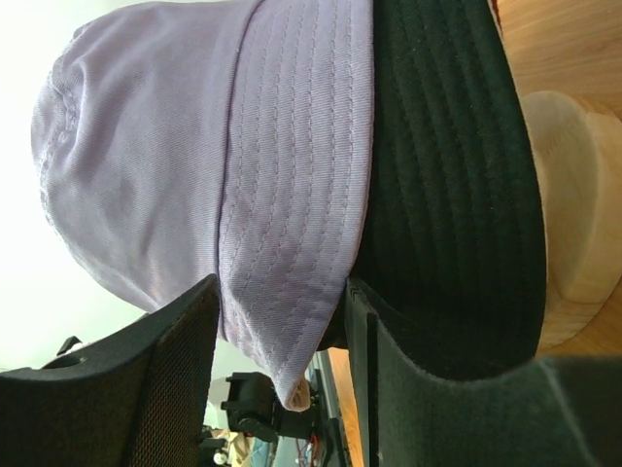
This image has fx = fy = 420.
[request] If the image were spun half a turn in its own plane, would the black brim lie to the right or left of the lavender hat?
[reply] left
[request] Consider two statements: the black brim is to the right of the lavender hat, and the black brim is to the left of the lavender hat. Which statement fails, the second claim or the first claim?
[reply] the second claim
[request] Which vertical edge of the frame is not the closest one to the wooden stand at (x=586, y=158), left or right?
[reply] left
